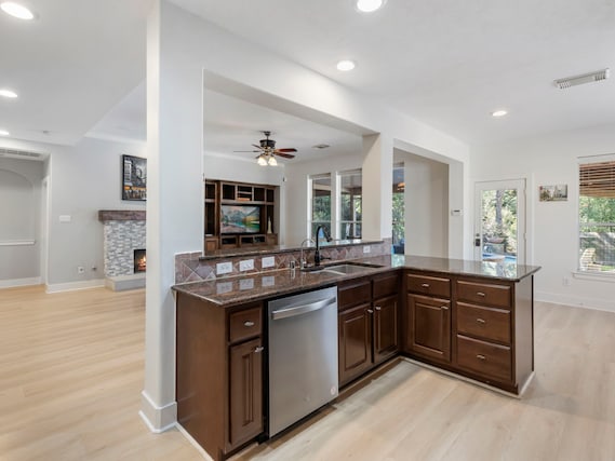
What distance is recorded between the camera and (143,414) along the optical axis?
2.16 m

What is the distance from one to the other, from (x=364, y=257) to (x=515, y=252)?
11.3 ft

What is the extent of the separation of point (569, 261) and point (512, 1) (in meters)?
4.43

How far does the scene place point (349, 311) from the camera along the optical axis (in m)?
2.42

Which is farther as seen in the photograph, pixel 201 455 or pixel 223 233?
pixel 223 233

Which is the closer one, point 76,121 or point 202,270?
point 202,270

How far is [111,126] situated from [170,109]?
13.7 ft

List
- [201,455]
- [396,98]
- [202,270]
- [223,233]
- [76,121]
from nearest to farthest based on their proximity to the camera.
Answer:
[201,455] < [202,270] < [396,98] < [76,121] < [223,233]

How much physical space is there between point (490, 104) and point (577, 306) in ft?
11.1

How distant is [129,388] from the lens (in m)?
2.54

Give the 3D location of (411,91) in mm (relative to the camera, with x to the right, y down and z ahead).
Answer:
(1112, -1492, 3463)

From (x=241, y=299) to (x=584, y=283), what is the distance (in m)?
5.47

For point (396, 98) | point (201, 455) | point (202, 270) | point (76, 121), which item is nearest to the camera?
point (201, 455)

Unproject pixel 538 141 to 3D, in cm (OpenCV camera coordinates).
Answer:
(371, -142, 516)

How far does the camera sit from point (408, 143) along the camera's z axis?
169 inches

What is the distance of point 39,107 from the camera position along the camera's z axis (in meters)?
4.01

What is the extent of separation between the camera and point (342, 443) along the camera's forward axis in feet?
6.20

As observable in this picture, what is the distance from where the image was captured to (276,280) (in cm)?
226

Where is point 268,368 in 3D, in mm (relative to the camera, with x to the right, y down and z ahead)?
(-220, 784, 1845)

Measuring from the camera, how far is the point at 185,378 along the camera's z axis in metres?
1.96

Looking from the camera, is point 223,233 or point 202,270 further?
point 223,233

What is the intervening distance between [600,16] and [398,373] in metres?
2.98

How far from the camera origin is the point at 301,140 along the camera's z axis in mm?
5799
